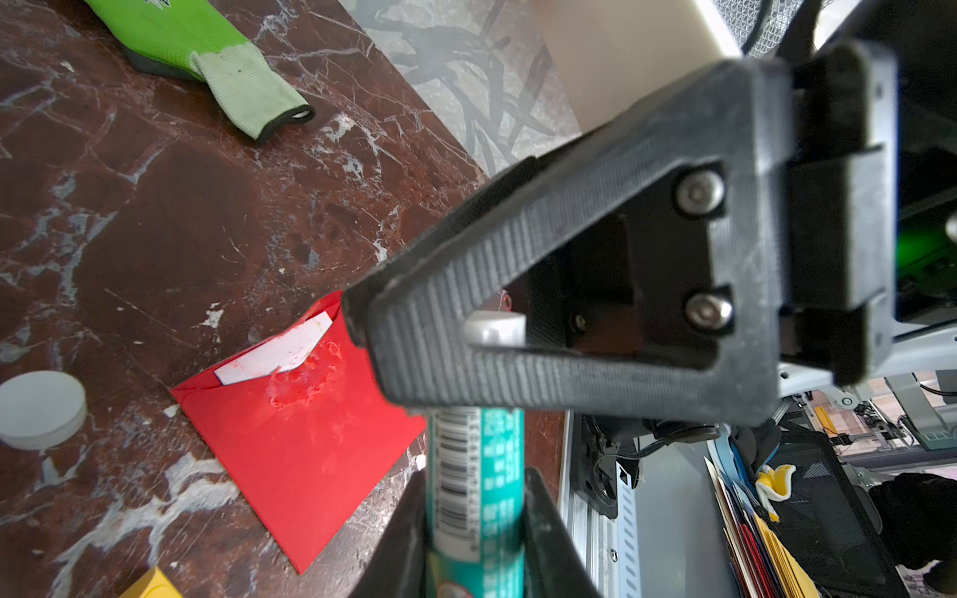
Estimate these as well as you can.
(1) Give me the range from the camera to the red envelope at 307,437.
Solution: 19.9 cm
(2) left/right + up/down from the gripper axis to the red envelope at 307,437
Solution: 10.0 cm to the left, then 7.1 cm down
